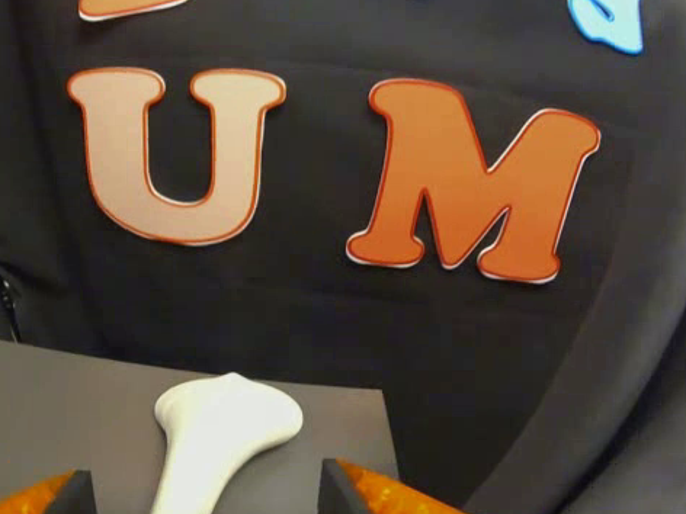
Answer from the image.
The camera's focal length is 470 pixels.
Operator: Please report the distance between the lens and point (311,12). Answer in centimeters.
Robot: I'd say 62.8 cm.
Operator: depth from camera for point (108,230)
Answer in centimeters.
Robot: 78.8 cm.
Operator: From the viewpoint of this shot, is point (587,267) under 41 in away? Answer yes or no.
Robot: yes
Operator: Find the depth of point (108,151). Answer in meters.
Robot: Depth: 0.721 m.
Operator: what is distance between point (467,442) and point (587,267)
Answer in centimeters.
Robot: My estimate is 49.8 cm.
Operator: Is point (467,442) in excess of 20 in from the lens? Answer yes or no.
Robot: yes
